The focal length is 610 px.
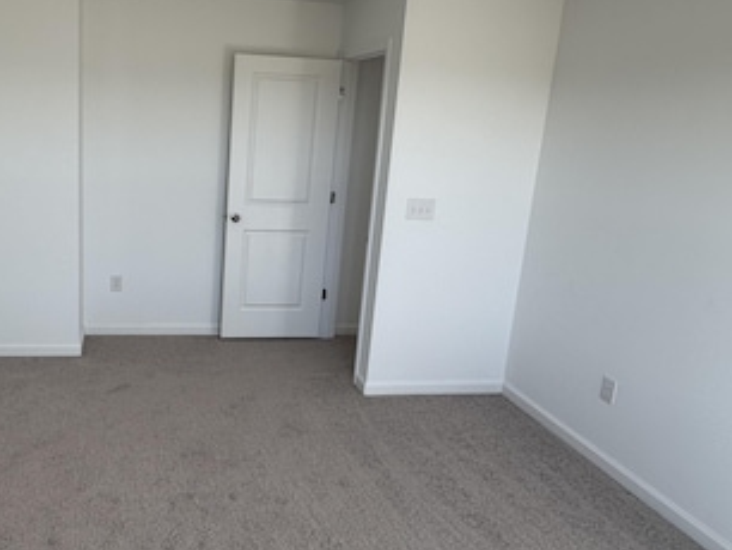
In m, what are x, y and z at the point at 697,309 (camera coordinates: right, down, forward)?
(1.28, 0.13, 2.94)

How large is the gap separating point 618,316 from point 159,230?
2794 millimetres

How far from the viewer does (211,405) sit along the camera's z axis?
3.39 metres

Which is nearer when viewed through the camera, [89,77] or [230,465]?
[230,465]

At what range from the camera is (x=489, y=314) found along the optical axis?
13.1 feet

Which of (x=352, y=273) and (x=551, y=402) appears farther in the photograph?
(x=352, y=273)

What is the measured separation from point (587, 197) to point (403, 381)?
4.68 ft

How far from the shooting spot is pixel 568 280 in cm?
363

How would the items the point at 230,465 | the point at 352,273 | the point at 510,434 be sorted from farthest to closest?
1. the point at 352,273
2. the point at 510,434
3. the point at 230,465

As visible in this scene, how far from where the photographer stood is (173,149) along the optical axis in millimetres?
4044

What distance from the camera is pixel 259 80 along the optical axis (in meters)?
4.01

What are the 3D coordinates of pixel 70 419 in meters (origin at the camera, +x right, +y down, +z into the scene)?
(-1.55, 0.76, 2.97)

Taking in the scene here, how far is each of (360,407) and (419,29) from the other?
2.10 m

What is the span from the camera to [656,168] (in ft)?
10.2

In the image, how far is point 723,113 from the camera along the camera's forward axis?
281 cm

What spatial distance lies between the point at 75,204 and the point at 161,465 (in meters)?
1.73

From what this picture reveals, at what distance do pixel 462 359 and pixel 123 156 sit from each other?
2.57 meters

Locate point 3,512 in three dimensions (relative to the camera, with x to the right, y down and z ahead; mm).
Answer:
(-1443, 957, 2207)

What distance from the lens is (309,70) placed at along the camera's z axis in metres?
4.11

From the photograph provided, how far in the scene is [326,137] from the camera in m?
4.28

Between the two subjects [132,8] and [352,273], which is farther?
[352,273]

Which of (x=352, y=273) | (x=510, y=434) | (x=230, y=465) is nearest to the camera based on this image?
(x=230, y=465)

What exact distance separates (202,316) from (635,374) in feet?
8.84
